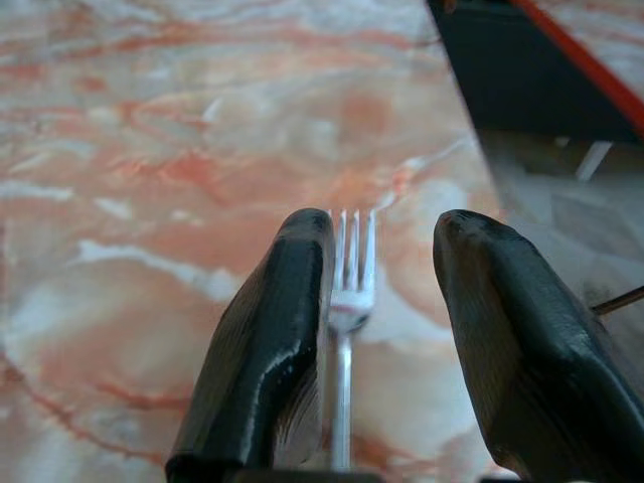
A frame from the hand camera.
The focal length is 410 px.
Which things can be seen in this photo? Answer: gripper fingers, a fork, a marbled surface, a floor
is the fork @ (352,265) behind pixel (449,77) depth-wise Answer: No
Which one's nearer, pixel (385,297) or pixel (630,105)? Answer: That's pixel (385,297).
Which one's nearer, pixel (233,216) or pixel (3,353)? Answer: It's pixel (3,353).
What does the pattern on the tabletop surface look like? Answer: It has a marble-like pattern of orange, pink and white with reddish veins.
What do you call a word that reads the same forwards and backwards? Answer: a palindrome
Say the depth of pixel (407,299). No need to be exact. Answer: 0.17m or so.
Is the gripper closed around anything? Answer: no, its fingers are open
